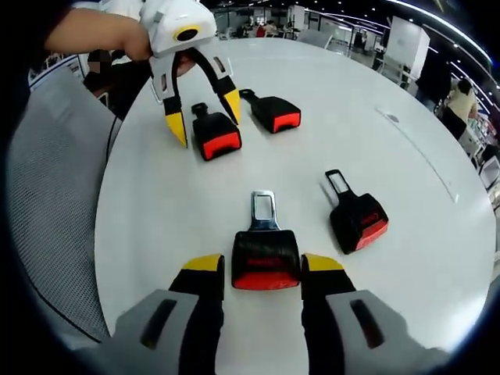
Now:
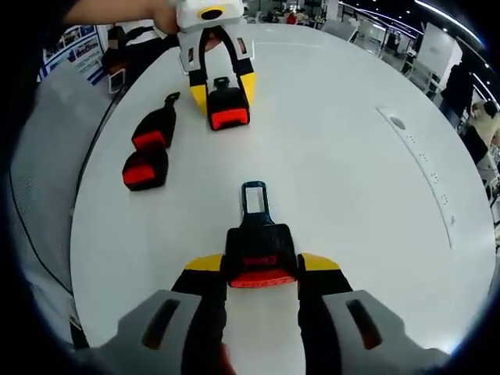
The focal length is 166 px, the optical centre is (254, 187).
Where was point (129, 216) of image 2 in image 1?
[199, 226]
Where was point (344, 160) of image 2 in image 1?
[369, 151]
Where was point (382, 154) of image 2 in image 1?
[389, 144]
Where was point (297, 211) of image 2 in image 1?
[358, 189]
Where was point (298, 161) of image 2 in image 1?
[343, 154]
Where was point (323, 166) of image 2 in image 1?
[360, 157]
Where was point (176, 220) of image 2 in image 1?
[268, 216]
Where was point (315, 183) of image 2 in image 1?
[360, 169]
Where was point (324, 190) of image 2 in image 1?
[367, 173]
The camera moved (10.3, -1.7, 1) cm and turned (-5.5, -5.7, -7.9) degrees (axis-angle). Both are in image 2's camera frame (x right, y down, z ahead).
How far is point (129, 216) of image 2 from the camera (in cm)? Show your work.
In image 1: (199, 226)
Lens distortion: too large to triangulate
Depth by eye ≈ 14.9 cm
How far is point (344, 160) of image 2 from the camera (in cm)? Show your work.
In image 1: (369, 151)
Lens distortion: too large to triangulate
Depth by eye ≈ 18.0 cm
